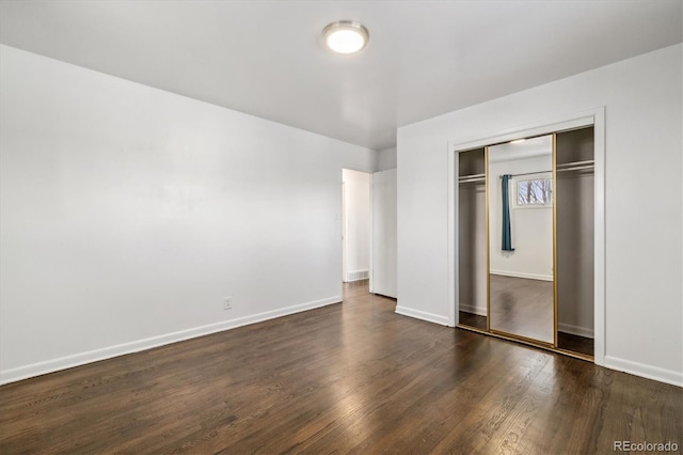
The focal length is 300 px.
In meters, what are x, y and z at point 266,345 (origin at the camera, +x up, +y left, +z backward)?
(-1.24, 0.79, -3.13)

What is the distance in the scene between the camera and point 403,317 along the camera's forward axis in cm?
405

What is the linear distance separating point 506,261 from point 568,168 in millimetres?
1162

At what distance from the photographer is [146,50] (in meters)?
2.41

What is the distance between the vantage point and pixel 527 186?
319cm

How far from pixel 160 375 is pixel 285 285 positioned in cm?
188

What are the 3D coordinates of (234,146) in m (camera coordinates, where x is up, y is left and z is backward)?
(1.00, 1.33, -3.68)

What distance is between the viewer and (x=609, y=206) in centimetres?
259

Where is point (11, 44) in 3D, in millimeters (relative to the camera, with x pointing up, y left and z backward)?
(1437, 2593, -2338)

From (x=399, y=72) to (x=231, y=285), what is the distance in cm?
299

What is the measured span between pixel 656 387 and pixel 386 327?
2317mm

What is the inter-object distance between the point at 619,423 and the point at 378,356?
5.61 ft

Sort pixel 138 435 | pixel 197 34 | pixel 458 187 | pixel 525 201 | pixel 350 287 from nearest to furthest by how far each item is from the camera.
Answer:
1. pixel 138 435
2. pixel 197 34
3. pixel 525 201
4. pixel 458 187
5. pixel 350 287

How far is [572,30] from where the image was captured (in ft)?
7.02

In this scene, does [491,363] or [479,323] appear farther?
[479,323]

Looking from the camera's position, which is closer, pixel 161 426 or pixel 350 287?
pixel 161 426

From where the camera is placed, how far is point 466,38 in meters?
2.23

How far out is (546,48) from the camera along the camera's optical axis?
2.36m

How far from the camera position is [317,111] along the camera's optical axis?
3660 mm

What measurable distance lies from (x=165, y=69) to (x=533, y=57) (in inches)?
126

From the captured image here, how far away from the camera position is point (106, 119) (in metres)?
2.80

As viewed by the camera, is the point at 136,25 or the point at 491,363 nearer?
the point at 136,25

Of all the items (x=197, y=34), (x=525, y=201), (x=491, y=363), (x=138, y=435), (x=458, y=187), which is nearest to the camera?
(x=138, y=435)
